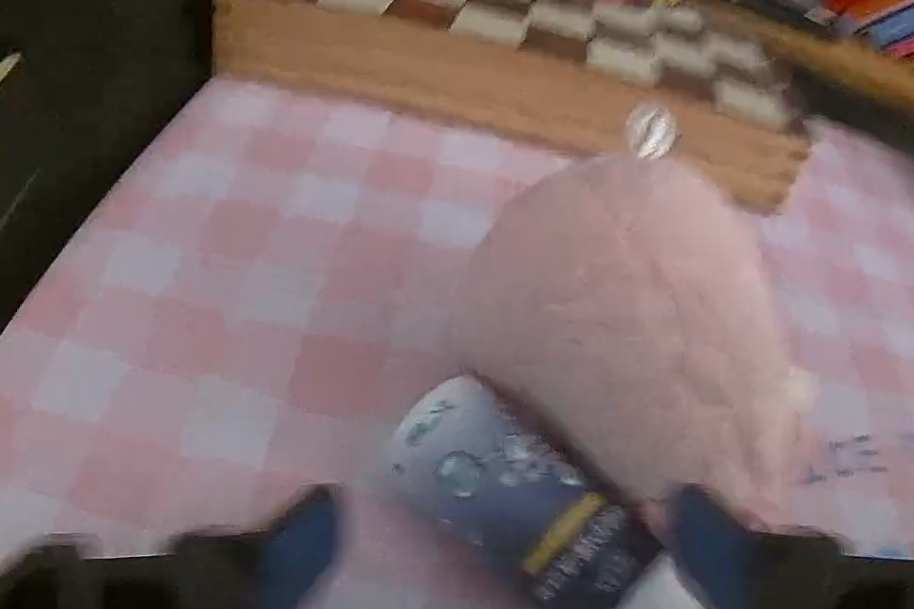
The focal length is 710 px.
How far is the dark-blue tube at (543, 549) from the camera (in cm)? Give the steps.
Real size ≈ 3.3 cm
Edge pixels: (514, 586), (599, 483)
Size in pixels = √((599 - 514)² + (586 - 483)²) = 134 px
Distance = focal length × real size / size in pixels = 710 × 3.3 / 134 = 17.5 cm
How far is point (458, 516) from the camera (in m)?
0.17
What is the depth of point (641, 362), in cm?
16.1
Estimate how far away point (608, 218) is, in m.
0.17
